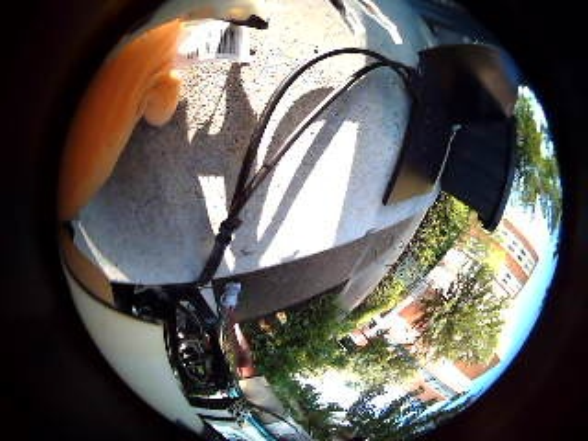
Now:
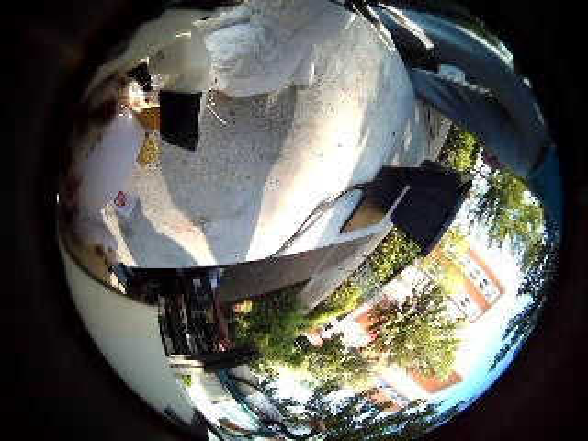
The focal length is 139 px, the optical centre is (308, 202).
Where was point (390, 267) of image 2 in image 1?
[432, 253]
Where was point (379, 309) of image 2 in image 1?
[424, 300]
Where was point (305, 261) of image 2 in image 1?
[338, 261]
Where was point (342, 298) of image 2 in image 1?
[385, 294]
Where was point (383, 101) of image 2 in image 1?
out of view
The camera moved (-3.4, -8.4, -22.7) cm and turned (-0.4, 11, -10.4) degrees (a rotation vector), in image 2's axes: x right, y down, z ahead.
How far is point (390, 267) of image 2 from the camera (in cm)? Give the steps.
Match in image 1: (432, 253)
Lens distortion: too large to triangulate
Estimated depth ≈ 363.3 cm
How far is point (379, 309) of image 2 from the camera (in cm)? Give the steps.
Match in image 1: (424, 300)
Lens distortion: too large to triangulate
Estimated depth ≈ 400.4 cm
